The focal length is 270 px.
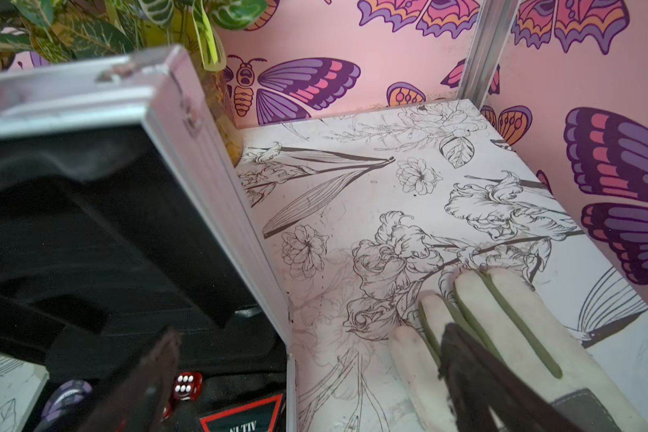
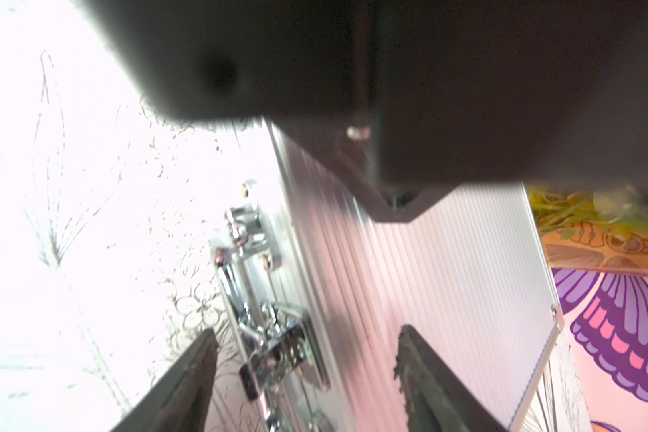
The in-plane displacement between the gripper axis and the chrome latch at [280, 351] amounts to 1.2 cm left and 1.3 cm down.
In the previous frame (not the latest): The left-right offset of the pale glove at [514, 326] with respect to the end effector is 17.0 cm right.
